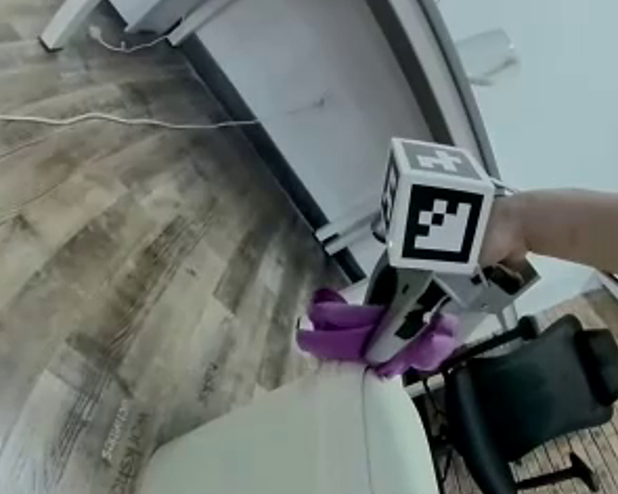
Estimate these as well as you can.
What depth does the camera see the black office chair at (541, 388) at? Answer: 97.5 centimetres.
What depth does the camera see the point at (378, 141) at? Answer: 145.1 centimetres.
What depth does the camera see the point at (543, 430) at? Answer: 90.2 centimetres.
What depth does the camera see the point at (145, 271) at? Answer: 66.0 centimetres.
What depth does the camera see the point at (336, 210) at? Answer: 163.7 centimetres.
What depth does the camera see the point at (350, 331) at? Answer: 29.5 centimetres.
